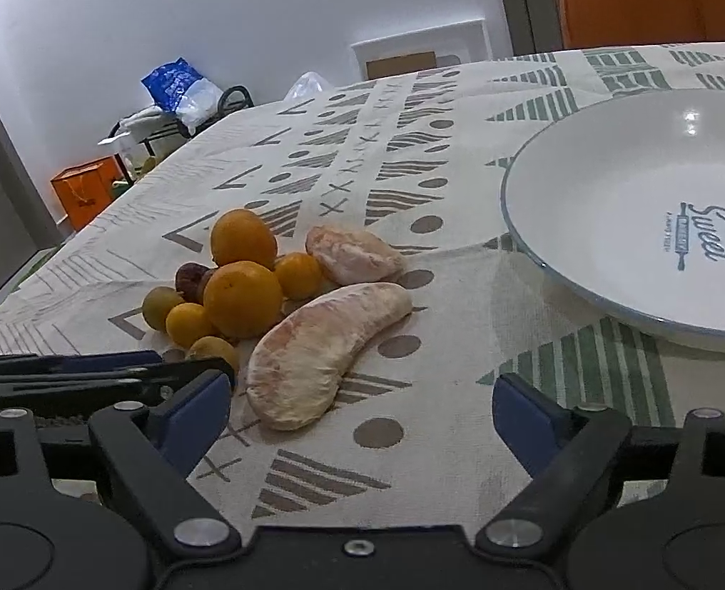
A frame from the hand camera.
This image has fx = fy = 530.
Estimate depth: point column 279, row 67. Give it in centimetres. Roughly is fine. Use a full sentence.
The distance between the lens and point column 279, row 67 is 181 centimetres.
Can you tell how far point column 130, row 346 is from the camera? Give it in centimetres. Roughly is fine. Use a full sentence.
The camera is separated from point column 130, row 346 by 29 centimetres.
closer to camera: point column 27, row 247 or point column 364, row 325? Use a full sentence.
Of point column 27, row 247 and point column 364, row 325, the shallower in depth is point column 364, row 325.
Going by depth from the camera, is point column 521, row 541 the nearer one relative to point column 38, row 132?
yes
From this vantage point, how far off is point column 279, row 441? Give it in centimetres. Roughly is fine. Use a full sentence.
In camera coordinates, point column 279, row 441 has a depth of 21 centimetres.
